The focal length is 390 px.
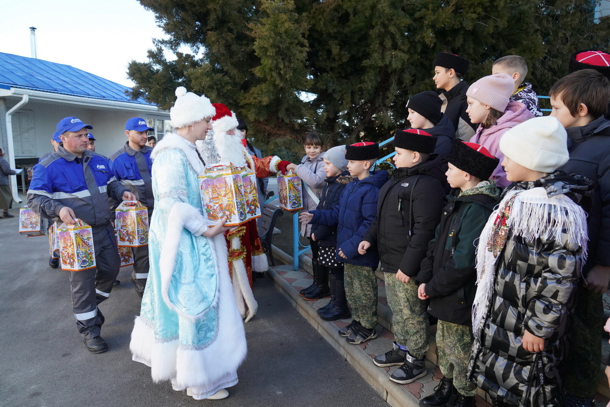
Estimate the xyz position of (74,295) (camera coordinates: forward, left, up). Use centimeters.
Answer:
(376, 223, -89)

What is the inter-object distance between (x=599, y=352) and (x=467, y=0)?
4.35 m

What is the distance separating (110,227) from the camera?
13.6 feet

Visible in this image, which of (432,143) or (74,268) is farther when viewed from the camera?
(74,268)

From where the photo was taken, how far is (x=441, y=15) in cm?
490

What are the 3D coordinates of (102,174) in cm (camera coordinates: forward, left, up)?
(411, 214, 31)

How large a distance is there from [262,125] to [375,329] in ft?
12.3

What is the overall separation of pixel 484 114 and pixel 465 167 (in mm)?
695

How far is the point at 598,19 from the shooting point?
20.0ft

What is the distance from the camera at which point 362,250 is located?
322cm

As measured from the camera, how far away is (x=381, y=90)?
231 inches

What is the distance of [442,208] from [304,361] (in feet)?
6.22

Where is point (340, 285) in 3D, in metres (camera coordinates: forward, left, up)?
(4.03, -0.36, -0.85)

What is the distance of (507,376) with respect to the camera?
2.04 m

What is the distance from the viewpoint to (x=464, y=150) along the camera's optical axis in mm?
2373

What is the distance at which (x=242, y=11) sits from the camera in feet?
18.9

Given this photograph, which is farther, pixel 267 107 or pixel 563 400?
pixel 267 107

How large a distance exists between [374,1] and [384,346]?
13.5 ft

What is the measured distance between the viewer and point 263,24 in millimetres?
5223

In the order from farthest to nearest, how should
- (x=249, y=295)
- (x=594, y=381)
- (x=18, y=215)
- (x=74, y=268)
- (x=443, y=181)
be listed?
(x=18, y=215)
(x=249, y=295)
(x=74, y=268)
(x=443, y=181)
(x=594, y=381)

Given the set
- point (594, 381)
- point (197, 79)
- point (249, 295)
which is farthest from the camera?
point (197, 79)

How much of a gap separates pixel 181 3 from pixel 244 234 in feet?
11.3

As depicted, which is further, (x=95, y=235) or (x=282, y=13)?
(x=282, y=13)
